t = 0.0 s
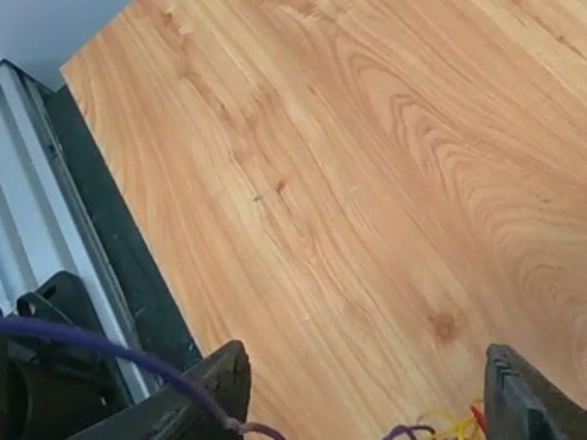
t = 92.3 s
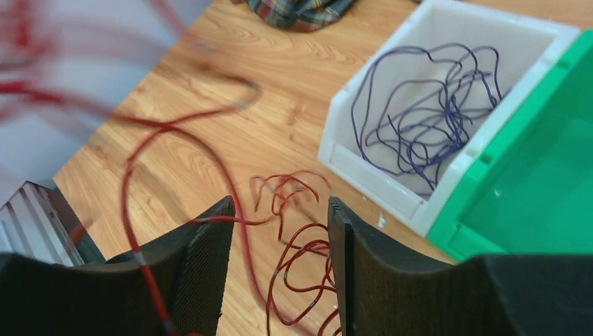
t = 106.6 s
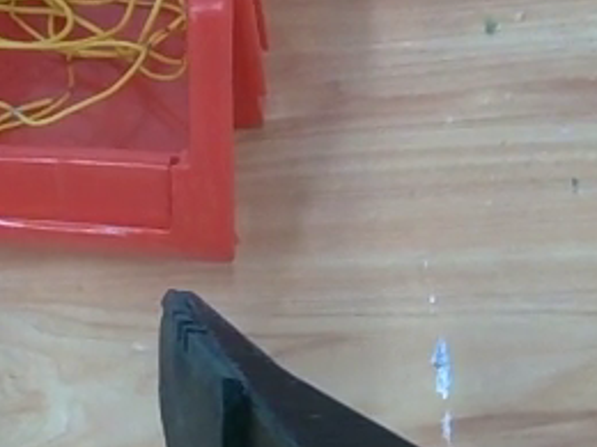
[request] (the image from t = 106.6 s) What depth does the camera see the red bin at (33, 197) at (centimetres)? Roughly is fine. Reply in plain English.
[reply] That's 25cm.
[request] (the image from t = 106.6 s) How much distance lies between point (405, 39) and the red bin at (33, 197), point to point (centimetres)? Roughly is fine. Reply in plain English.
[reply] I'd say 12cm.
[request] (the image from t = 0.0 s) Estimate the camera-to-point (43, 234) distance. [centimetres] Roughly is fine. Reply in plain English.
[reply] It's roughly 50cm from the lens.
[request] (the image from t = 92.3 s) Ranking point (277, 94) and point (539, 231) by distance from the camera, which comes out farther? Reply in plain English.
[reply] Point (277, 94), I'd say.
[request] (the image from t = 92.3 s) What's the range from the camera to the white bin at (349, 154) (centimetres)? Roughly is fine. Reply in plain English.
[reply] It's 27cm away.
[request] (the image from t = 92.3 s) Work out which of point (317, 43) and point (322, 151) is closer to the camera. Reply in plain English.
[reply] Point (322, 151) is in front.
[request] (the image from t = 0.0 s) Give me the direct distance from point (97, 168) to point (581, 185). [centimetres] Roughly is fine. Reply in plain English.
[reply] About 33cm.
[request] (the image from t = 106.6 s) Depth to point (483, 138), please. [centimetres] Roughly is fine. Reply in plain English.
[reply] Close to 29cm.
